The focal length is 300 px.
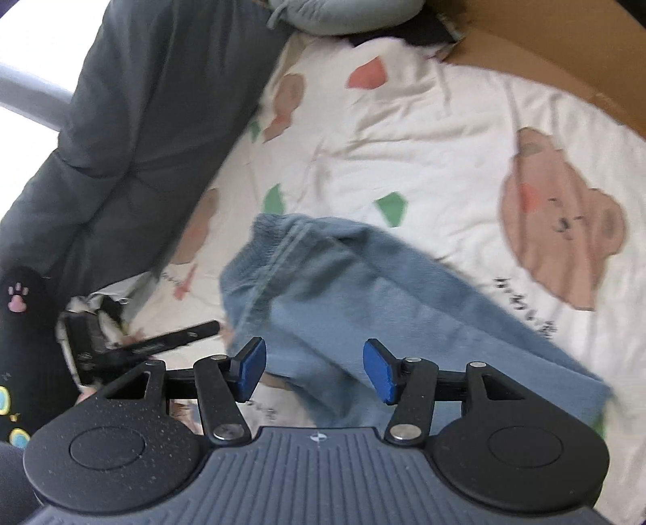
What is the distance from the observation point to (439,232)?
1.157 ft

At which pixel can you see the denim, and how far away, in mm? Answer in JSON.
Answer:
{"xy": [346, 290], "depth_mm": 375}

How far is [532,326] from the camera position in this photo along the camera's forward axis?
10.56 inches

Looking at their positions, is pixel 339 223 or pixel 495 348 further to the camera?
pixel 339 223

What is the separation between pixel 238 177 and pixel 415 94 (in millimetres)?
372

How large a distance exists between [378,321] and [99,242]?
25.27 inches

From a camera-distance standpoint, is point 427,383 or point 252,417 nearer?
point 427,383

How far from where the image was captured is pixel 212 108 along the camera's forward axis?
501 millimetres

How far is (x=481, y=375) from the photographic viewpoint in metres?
0.077

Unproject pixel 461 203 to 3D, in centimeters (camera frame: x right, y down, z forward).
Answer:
(17.6, -9.0, 34.3)

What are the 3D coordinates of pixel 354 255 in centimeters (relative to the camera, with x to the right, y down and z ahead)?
(3.9, -2.4, 36.6)

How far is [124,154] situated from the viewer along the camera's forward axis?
48.3cm

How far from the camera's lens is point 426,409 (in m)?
0.062

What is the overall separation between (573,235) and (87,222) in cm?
89.1

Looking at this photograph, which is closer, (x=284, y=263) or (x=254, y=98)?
(x=284, y=263)

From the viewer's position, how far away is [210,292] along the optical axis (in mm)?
556

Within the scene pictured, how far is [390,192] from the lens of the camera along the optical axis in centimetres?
39.8

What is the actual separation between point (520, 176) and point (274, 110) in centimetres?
45.3
